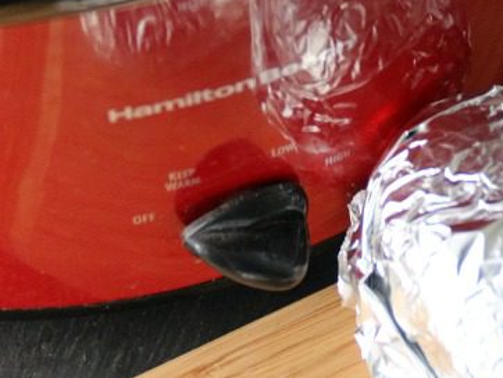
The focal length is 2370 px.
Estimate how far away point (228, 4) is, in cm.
69.1
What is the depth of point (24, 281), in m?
0.82
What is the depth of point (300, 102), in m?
0.75
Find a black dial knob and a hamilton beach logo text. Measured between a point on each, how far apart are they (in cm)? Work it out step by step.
Black dial knob: at (256, 236), depth ≈ 77.4 cm
Hamilton beach logo text: at (199, 96), depth ≈ 72.5 cm
Gap across the image ≈ 5.1 cm
Depth gap = 77.4 - 72.5 = 4.9 cm
Distance = √(gap across the image² + depth gap²) = √(5.1² + 4.9²) = 7.1 cm
